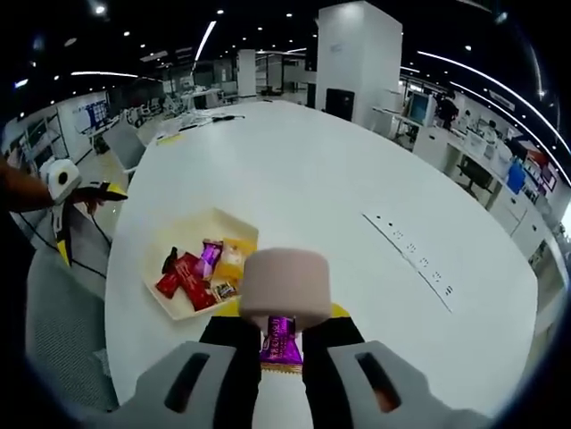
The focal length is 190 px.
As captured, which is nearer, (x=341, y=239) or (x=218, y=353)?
(x=218, y=353)

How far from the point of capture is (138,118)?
4.352m

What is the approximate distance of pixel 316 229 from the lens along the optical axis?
14.29 inches

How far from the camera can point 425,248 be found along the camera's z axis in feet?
1.045

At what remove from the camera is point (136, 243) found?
0.316 meters

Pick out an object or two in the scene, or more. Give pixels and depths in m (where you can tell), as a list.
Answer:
- purple-wrapped candy (277, 341)
- tray (234, 234): 0.337 m
- pinkish round cap (285, 286)

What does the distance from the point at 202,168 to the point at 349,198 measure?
0.443 meters

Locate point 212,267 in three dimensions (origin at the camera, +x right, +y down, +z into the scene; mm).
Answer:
(-110, 79, 272)

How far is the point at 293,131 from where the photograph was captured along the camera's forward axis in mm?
809

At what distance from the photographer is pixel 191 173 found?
20.53 inches

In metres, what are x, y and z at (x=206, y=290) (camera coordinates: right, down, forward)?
(-0.110, 0.106, 0.240)

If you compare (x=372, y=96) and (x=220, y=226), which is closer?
(x=220, y=226)

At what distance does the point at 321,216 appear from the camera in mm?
390

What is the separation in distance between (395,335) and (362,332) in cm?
5.7

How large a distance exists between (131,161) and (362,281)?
5.316ft

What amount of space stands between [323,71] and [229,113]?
240.4 centimetres

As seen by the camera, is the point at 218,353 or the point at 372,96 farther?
the point at 372,96

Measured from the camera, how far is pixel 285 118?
1.024 m
